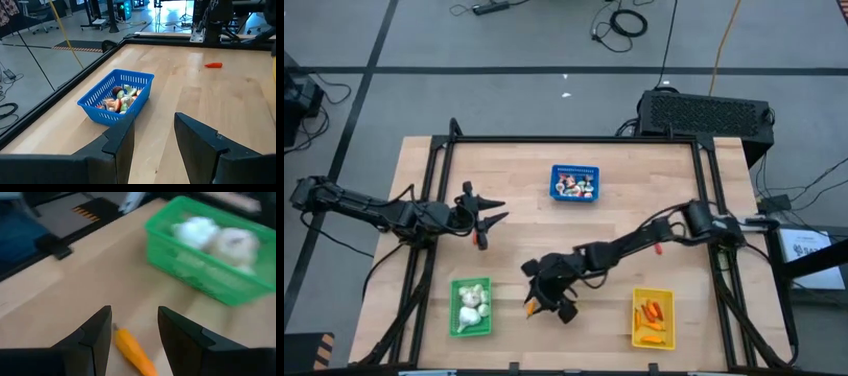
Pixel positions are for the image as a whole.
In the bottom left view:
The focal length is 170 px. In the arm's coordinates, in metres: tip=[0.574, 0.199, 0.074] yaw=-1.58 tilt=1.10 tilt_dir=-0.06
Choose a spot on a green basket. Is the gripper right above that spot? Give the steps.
Green basket: at (210, 268)
Spot straight below the gripper: (124, 345)
Gap right in the picture ≈ 0.089 m
Gap up in the picture ≈ 0.073 m
Picture right, in the arm's axes = (cos(yaw), sin(yaw)) = (cos(-1.58), sin(-1.58)) = (-0.009, -1.000)
Picture up, in the arm's axes = (-sin(yaw), cos(yaw)) = (1.000, -0.009)
Move = gap right × picture right + gap up × picture up = 0.089 × (-0.009, -1.000) + 0.073 × (1.000, -0.009) = (0.072, -0.090) m
New position = tip + move = (0.574, 0.199) + (0.072, -0.090) = (0.646, 0.109) m
Length of the move = √(0.072² + (-0.090)²) = 0.115 m
Lined up (within 0.02 m)? 0.115 ≥ 0.02, so no
